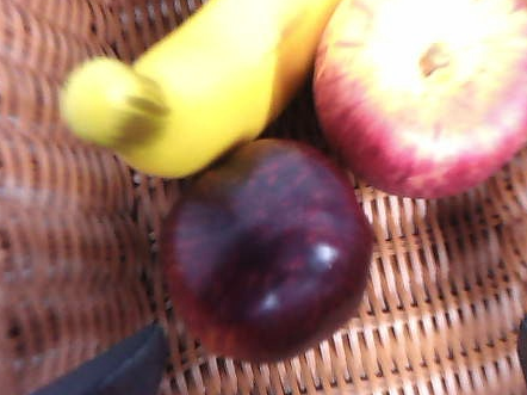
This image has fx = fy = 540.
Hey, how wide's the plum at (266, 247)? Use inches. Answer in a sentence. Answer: From the image, the width of the plum at (266, 247) is estimated at 2.2 in.
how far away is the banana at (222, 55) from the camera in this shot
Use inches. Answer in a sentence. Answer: The banana at (222, 55) lies at roughly 5.8 in from the camera.
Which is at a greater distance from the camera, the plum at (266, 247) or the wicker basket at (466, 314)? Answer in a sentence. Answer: In terms of distance to the camera, between the plum at (266, 247) and the wicker basket at (466, 314) the larger belongs to the wicker basket.
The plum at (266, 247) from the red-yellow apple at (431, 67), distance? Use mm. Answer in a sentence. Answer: The distance separating the plum at (266, 247) and the red-yellow apple at (431, 67) is roughly 66 mm.
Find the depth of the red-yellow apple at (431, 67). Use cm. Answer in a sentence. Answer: The camera sees the red-yellow apple at (431, 67) at a depth of 14.8 cm.
